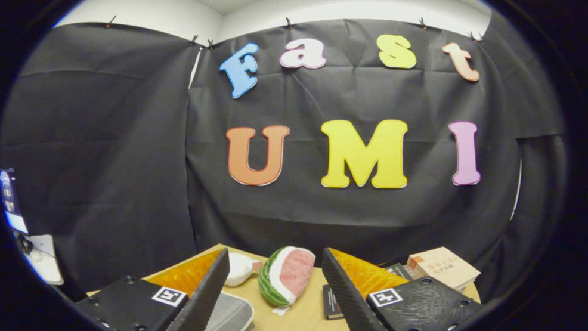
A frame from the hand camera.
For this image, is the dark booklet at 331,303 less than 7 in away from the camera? No
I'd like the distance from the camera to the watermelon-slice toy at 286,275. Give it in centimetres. It's about 45.6 cm away.
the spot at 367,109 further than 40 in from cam No
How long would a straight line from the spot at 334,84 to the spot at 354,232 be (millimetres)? That's roughly 712 mm.
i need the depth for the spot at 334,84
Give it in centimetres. Estimated at 76.0 cm.
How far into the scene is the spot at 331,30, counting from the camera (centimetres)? 76.2 cm, roughly.
